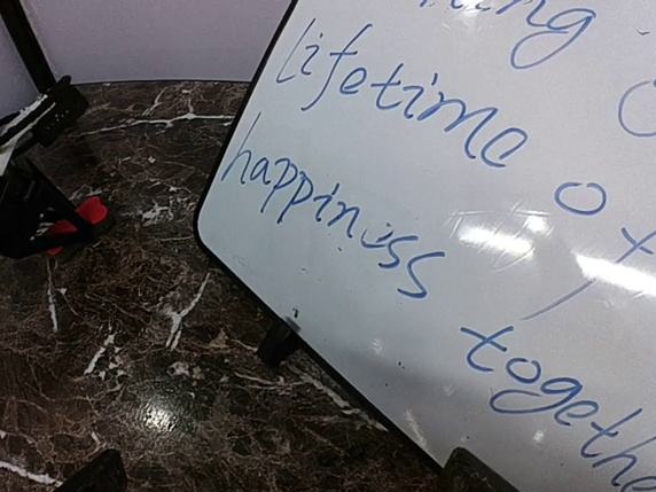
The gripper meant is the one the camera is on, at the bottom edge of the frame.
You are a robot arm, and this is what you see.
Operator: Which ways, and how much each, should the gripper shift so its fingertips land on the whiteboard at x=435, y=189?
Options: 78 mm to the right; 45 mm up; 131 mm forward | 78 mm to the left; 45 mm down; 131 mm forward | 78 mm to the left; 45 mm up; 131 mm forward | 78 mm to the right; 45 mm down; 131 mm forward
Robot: 78 mm to the right; 45 mm up; 131 mm forward
